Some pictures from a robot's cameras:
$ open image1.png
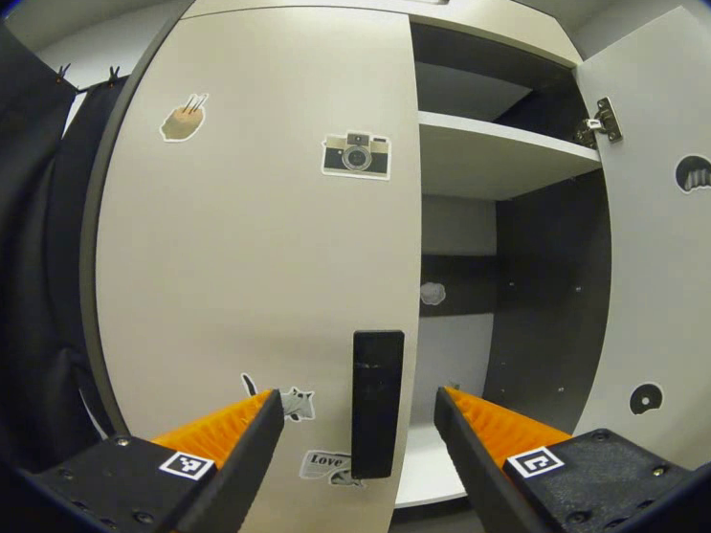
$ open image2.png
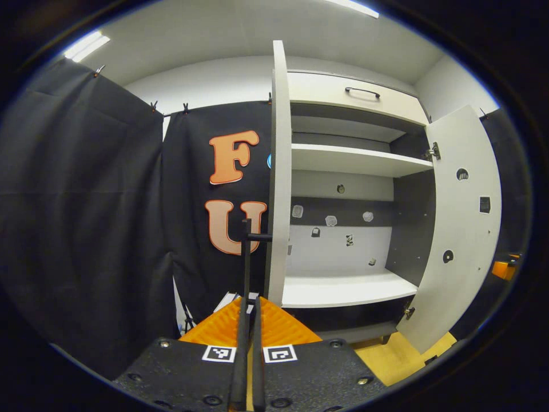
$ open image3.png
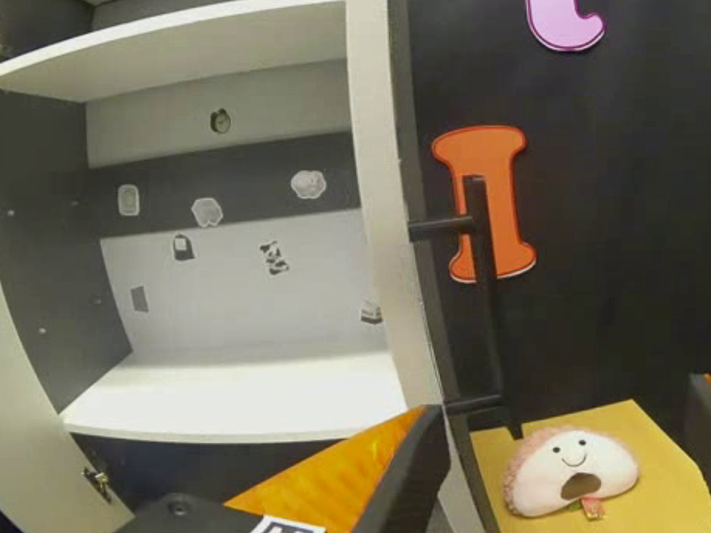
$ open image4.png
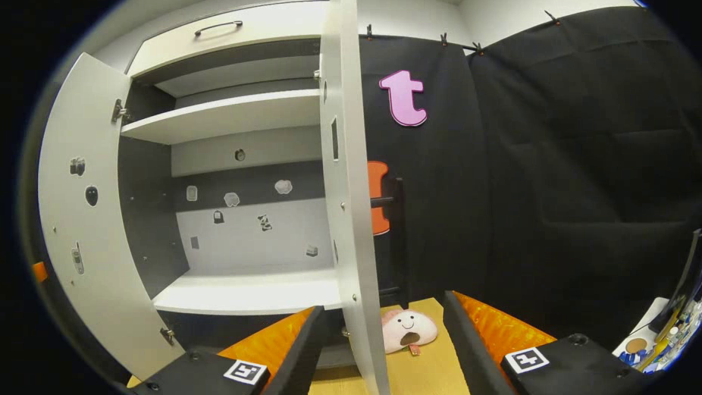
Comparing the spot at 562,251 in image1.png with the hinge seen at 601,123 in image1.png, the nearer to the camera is the hinge seen at 601,123 in image1.png.
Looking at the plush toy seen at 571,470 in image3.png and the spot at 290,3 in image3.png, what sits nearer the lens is the spot at 290,3 in image3.png.
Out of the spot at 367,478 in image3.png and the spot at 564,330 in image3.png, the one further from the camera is the spot at 564,330 in image3.png.
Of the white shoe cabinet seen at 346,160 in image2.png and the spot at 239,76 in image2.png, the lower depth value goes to the white shoe cabinet seen at 346,160 in image2.png.
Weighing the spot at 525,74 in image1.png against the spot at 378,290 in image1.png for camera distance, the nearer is the spot at 378,290 in image1.png.
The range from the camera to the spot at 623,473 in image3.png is 661 millimetres.
